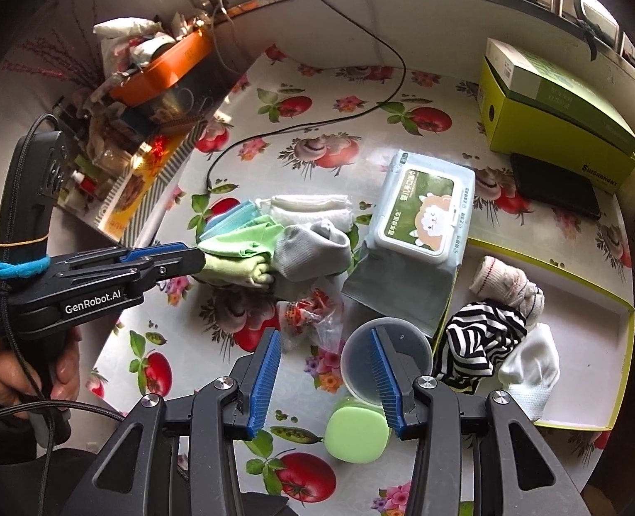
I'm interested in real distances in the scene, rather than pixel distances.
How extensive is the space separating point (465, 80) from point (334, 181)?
0.359 meters

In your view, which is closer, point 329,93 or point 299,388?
point 299,388

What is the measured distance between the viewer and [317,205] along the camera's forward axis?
0.284m

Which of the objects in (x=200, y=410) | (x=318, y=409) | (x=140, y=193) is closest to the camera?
(x=200, y=410)

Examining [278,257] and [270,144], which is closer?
[278,257]

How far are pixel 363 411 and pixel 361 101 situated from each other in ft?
1.476

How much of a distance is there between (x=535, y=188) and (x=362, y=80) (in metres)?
0.373

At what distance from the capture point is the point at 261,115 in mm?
429

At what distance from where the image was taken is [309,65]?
454 mm

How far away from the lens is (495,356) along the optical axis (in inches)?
6.97

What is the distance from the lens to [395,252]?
0.200m

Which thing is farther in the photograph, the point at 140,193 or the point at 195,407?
the point at 140,193

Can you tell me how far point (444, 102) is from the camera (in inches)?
13.43

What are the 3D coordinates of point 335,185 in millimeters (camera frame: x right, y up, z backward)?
(23, 94, -320)

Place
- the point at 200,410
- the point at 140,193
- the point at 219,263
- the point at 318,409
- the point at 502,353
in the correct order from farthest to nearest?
the point at 140,193 → the point at 219,263 → the point at 318,409 → the point at 502,353 → the point at 200,410

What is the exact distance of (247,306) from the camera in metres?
0.290

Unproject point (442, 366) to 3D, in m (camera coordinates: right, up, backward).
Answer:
(0.107, -0.093, -0.185)

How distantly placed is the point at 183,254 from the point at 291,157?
255 mm

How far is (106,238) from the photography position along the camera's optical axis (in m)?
0.440

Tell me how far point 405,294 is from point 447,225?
0.070 m

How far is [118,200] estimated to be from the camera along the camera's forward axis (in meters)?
0.511

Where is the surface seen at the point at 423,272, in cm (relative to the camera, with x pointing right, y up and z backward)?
(8.6, -1.2, -19.4)

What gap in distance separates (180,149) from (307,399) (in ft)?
1.679
